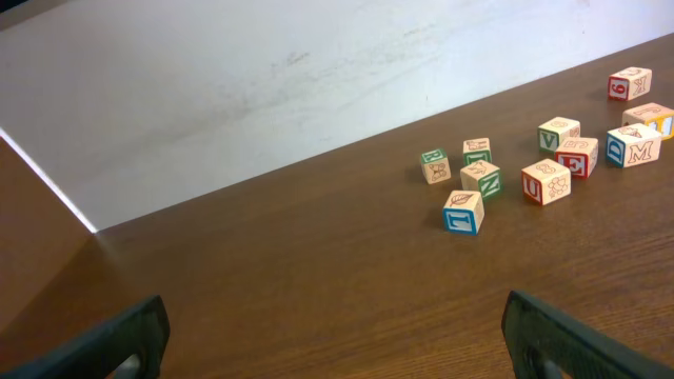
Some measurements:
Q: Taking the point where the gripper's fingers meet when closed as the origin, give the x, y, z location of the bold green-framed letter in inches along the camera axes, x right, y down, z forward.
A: (4.7, -3.0, 13.1)
